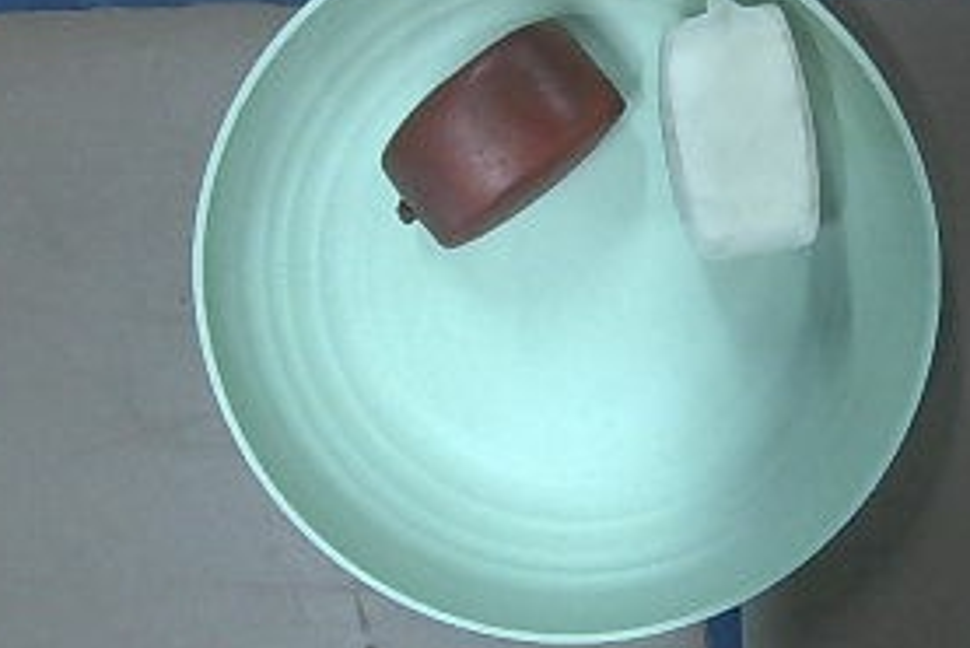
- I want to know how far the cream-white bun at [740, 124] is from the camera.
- 16 inches
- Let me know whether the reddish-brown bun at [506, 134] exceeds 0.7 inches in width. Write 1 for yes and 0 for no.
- 1
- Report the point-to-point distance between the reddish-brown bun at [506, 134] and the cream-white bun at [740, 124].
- 2 inches
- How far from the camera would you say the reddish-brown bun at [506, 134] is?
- 16 inches
